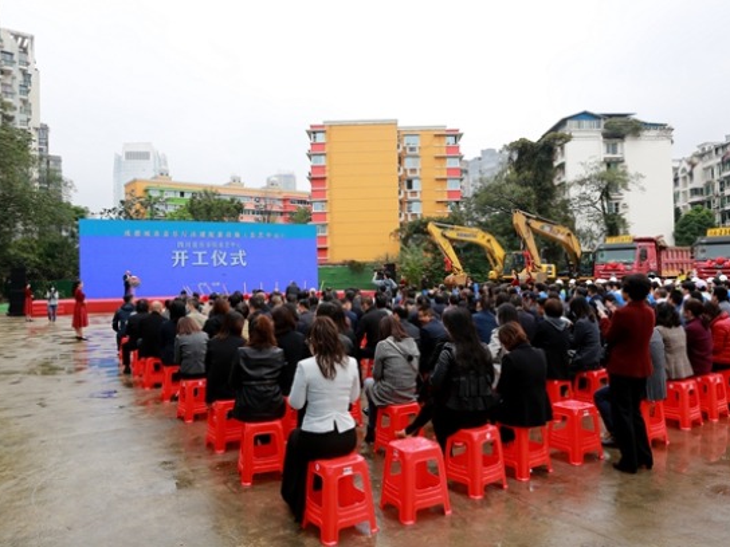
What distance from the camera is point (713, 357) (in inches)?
209

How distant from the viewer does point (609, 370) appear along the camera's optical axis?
4008 mm

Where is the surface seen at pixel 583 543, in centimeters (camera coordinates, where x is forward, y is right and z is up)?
(291, 118, -147)

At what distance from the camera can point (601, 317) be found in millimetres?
6467

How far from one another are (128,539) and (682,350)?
456cm

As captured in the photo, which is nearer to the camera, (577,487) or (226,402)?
(577,487)

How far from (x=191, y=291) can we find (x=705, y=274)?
1864 cm

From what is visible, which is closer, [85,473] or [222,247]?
[85,473]

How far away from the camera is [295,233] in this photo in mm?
25044

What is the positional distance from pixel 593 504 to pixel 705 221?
41.2m

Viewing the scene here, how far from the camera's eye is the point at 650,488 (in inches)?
143

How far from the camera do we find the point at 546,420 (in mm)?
3765

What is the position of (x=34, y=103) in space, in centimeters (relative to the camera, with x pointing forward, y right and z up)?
(5781, -3498, 1797)

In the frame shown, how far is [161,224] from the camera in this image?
22.2 meters

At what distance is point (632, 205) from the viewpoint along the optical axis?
38.9 m

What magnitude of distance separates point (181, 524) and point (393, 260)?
105ft

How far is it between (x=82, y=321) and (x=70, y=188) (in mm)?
28095

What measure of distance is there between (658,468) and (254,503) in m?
2.93

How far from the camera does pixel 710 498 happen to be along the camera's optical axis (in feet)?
11.3

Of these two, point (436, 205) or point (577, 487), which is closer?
point (577, 487)

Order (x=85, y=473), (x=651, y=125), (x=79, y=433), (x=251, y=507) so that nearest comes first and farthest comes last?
(x=251, y=507) → (x=85, y=473) → (x=79, y=433) → (x=651, y=125)

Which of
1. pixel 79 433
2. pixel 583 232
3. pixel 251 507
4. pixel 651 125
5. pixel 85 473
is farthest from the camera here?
pixel 651 125

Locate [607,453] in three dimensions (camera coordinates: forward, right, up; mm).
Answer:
(4353, 1966, -1464)
